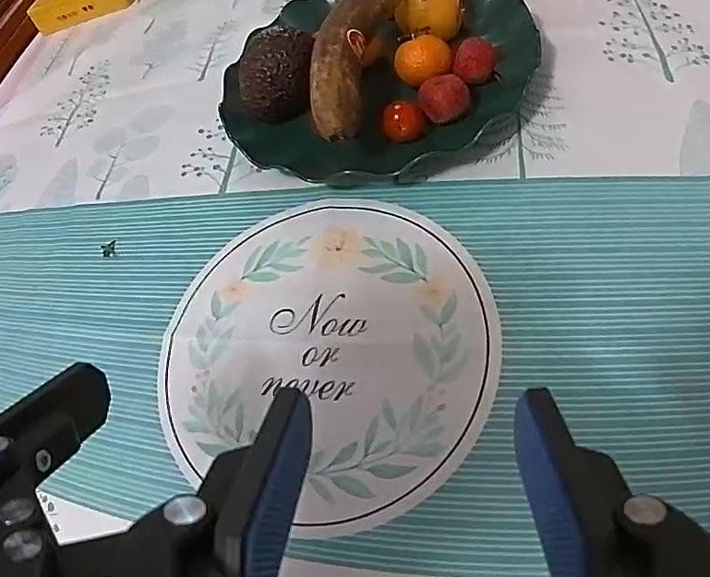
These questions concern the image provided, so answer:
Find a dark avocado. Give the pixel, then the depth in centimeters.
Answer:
[274,78], 37.1 centimeters

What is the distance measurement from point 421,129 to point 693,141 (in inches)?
7.17

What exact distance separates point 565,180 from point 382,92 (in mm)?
149

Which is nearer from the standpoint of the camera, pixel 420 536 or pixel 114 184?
pixel 420 536

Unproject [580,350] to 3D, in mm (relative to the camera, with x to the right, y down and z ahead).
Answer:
(115, 33, 274)

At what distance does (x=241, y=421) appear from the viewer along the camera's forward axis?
30.8 cm

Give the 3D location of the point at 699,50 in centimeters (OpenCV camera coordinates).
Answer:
(26.0, -18.0, 34.3)

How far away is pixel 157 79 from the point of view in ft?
1.64

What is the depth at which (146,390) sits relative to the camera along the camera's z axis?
33.5cm

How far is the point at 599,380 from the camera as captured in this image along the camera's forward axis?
0.863ft

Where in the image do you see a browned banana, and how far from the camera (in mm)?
[343, 64], 333 mm

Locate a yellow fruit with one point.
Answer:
(431, 8)

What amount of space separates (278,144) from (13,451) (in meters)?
0.32

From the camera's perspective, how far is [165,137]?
0.45m

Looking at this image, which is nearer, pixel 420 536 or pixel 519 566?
pixel 519 566

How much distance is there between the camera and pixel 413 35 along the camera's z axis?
14.43 inches

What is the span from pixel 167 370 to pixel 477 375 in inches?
7.41

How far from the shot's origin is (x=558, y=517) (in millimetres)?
84

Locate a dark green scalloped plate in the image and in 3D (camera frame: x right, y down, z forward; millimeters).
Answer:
[490, 104], at (89, -122, 353)

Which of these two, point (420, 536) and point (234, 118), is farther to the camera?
point (234, 118)

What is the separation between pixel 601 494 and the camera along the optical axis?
0.08 m
